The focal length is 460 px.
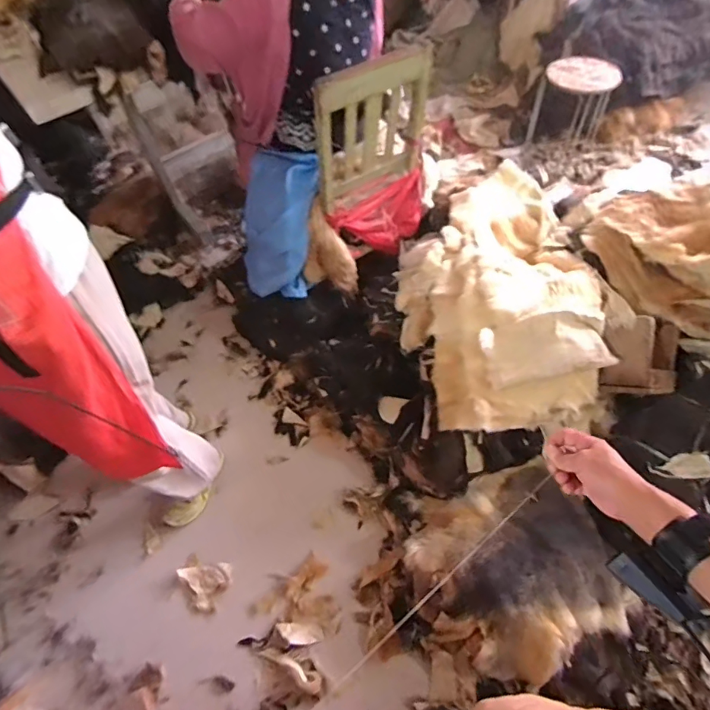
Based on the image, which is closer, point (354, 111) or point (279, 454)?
point (354, 111)

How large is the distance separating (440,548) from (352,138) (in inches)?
41.38

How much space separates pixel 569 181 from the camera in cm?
181.9

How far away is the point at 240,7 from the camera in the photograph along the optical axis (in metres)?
1.070

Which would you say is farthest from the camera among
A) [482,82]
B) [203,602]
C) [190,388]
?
[482,82]

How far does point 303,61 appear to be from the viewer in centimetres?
114.5

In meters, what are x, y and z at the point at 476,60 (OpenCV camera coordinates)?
(0.594, -1.432, 2.219)

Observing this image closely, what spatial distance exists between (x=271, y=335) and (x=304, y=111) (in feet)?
2.196

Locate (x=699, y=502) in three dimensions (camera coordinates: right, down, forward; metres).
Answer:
(0.782, 0.335, 1.036)

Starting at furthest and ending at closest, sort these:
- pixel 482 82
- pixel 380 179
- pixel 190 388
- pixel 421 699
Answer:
pixel 482 82 > pixel 190 388 > pixel 380 179 > pixel 421 699

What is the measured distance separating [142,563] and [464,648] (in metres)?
0.849

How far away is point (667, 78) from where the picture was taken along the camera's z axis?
182.7cm

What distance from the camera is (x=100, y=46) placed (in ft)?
4.133

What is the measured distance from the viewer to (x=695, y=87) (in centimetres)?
189.6

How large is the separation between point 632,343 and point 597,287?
0.195m

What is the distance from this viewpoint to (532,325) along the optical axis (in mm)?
1106

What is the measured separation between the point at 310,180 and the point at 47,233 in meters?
0.755

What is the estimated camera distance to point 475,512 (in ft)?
3.724

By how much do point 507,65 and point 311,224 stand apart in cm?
145.2

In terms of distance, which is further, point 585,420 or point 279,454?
point 279,454

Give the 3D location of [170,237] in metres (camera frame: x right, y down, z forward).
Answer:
(-0.767, -0.489, 1.890)

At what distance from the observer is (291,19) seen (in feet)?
3.537

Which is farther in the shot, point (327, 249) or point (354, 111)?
point (327, 249)
